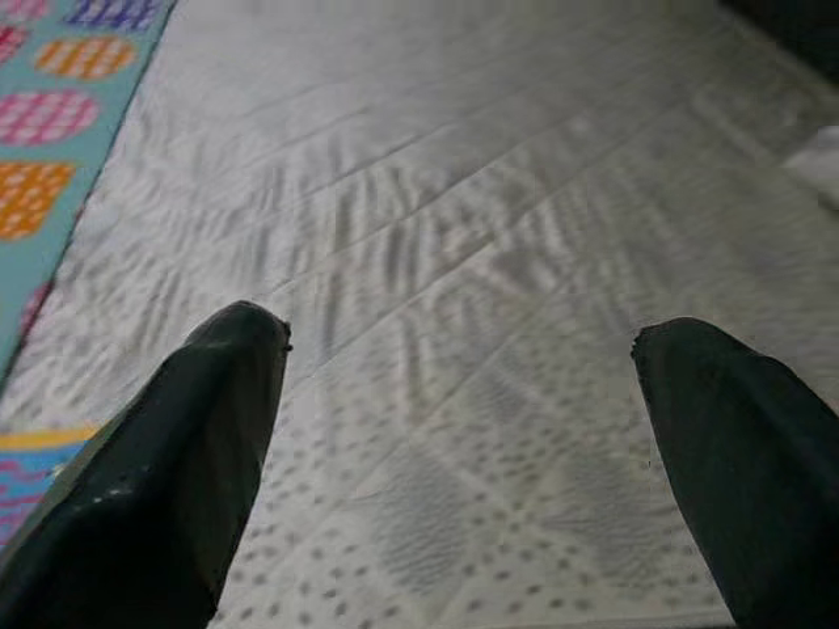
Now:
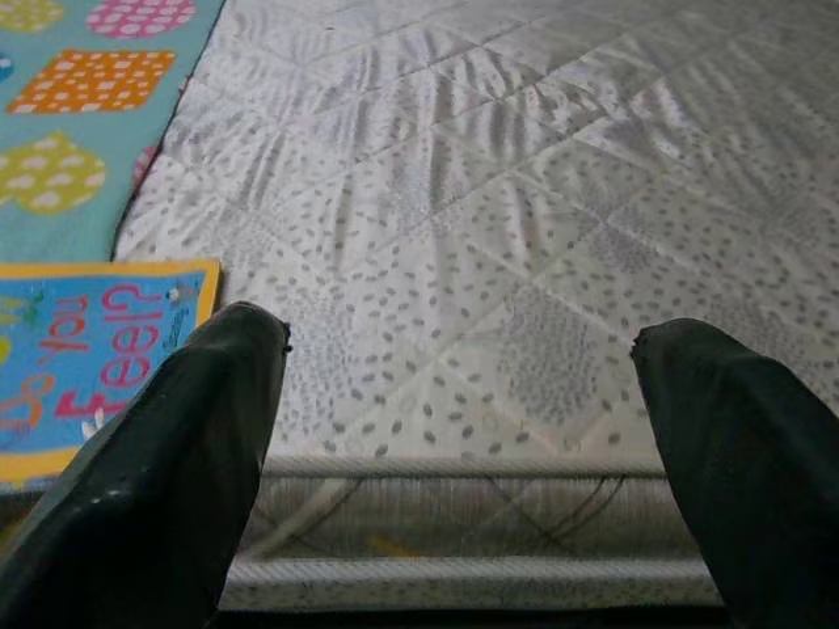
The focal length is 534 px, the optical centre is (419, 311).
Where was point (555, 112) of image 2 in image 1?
[447, 237]
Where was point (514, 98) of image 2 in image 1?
[410, 222]
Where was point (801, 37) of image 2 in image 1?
[670, 152]
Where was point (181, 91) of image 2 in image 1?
[78, 213]
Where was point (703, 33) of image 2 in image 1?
[587, 146]
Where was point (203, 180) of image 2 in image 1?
[96, 324]
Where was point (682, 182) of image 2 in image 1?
[555, 317]
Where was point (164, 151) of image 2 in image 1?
[55, 289]
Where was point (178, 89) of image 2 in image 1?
[75, 212]
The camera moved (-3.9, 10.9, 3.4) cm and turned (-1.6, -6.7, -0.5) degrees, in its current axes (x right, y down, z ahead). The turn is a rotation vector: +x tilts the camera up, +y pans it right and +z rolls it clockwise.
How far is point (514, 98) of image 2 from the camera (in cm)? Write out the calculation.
Match in image 1: (410, 222)
Lens distortion: small
Corrected for the turn = (410, 222) rotated by (1.6, 6.7, 0.5) degrees = (474, 206)
Shift in y = 206 - 98 = 108 px
Pixels from centre = 206 - 311 = -105 px
Depth = (focal length · move down - pixels from centre · move ahead) / shift = (534 · 10.9 - (-105) · 3.4) / 108 = (5820.6 - (-357)) / 108 = 6177.6 / 108 = 57.2 cm
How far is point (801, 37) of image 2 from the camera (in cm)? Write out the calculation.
Match in image 1: (670, 152)
Lens distortion: small
Corrected for the turn = (670, 152) rotated by (1.6, 6.7, 0.5) degrees = (755, 127)
Shift in y = 127 - 37 = 90 px
Pixels from centre = 127 - 311 = -184 px
Depth = (focal length · move down - pixels from centre · move ahead) / shift = (534 · 10.9 - (-184) · 3.4) / 90 = (5820.6 - (-625.6)) / 90 = 6446.2 / 90 = 71.6 cm
